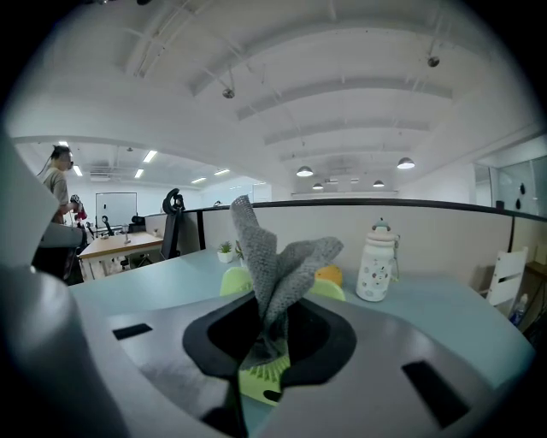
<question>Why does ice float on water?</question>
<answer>Ice floats because it is less dense than liquid water.</answer>
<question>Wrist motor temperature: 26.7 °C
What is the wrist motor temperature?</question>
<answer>26.7 °C</answer>
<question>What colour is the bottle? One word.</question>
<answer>White</answer>
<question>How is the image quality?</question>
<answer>Fisheye view with dark corners, slightly soft</answer>
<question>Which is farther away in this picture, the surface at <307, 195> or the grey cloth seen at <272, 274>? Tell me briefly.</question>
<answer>That's the surface at <307, 195>.</answer>
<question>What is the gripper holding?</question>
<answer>The gripper is holding a piece of fabric that sticks up between its jaws.</answer>
